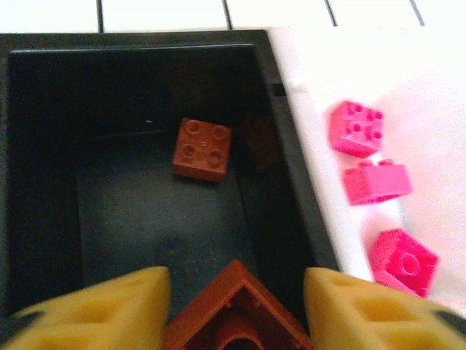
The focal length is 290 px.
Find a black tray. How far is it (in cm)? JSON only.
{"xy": [97, 209], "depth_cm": 16.9}
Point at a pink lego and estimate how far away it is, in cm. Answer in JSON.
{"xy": [403, 265], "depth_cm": 17.8}
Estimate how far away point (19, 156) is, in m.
0.106
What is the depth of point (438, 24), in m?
0.290
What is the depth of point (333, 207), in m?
0.117
